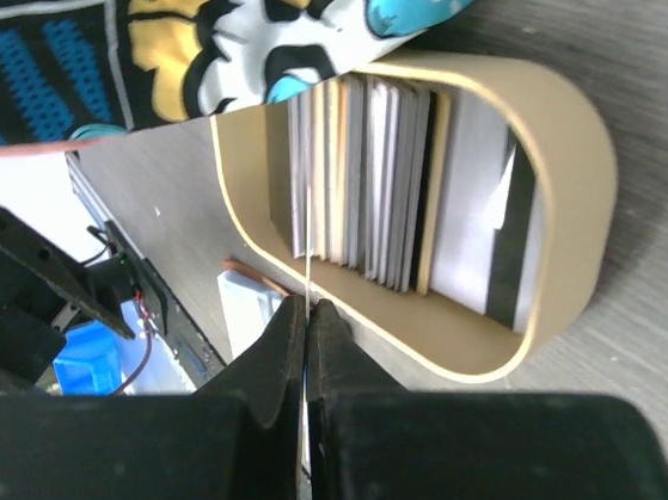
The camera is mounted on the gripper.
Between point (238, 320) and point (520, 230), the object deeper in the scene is point (238, 320).
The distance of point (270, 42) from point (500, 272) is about eleven centimetres.
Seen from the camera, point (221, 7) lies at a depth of sixteen centimetres.
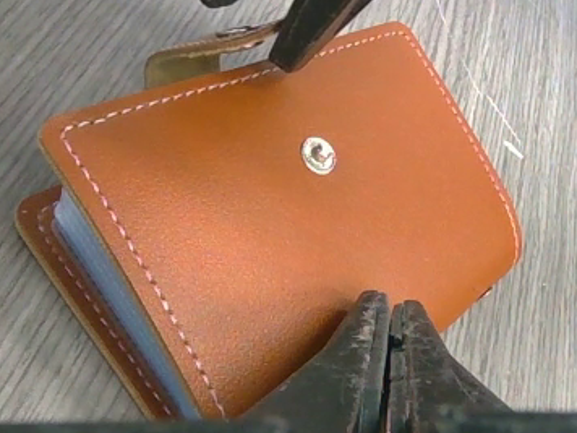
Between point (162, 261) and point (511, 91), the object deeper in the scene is point (511, 91).
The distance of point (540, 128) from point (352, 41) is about eleven centimetres.
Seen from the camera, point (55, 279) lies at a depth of fourteen centimetres.
